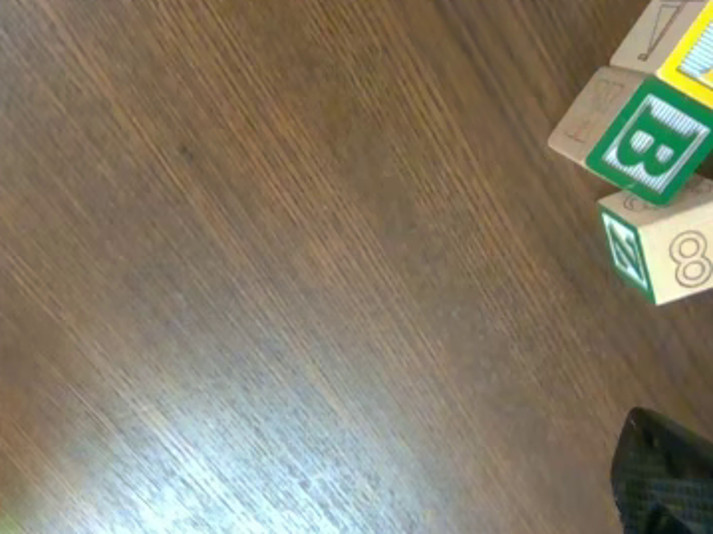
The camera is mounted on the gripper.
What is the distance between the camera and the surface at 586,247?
Roughly 0.25 m
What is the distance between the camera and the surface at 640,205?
Roughly 0.22 m
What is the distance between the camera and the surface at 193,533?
Roughly 0.29 m
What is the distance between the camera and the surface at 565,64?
Roughly 0.22 m
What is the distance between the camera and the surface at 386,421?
Roughly 0.27 m
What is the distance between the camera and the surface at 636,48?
Roughly 0.21 m
